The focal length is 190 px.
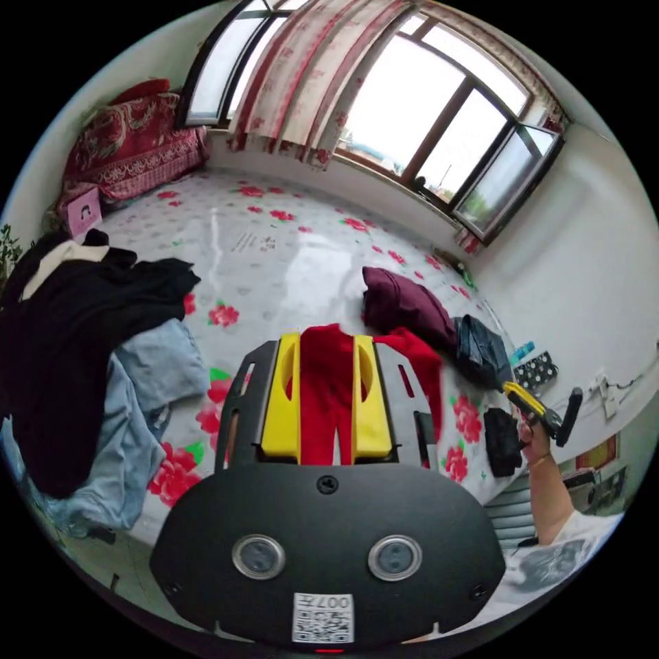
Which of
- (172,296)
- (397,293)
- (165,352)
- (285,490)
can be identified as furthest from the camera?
(397,293)

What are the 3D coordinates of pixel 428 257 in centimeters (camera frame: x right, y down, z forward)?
(82.7, -67.6, 148.6)

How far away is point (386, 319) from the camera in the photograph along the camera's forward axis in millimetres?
646

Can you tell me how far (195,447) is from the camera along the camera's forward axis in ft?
0.967

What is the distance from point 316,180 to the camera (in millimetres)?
1315

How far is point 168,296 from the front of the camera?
42.1 cm

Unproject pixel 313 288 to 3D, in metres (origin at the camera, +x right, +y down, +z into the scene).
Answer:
(-0.073, -0.169, 0.696)

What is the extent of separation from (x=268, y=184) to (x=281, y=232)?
0.850 m

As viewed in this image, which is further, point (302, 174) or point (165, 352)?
point (302, 174)

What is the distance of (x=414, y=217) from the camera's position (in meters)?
1.494

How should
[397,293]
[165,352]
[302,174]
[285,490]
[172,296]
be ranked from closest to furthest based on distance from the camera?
1. [285,490]
2. [165,352]
3. [172,296]
4. [397,293]
5. [302,174]

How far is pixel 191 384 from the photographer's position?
332mm

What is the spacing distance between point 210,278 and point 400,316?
0.655 metres

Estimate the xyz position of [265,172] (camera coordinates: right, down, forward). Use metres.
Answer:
(-0.578, -1.378, 1.240)

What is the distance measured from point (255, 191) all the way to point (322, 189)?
59.7cm

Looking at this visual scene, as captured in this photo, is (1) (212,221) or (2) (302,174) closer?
(1) (212,221)

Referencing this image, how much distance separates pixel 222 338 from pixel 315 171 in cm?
156.2

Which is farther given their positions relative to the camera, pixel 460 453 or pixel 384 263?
pixel 384 263

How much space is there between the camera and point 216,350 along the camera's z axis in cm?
43.4

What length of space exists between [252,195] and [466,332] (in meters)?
1.482

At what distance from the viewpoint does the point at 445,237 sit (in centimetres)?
159.5

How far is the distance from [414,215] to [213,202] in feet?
5.299

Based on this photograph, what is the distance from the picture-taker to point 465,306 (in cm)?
121.3
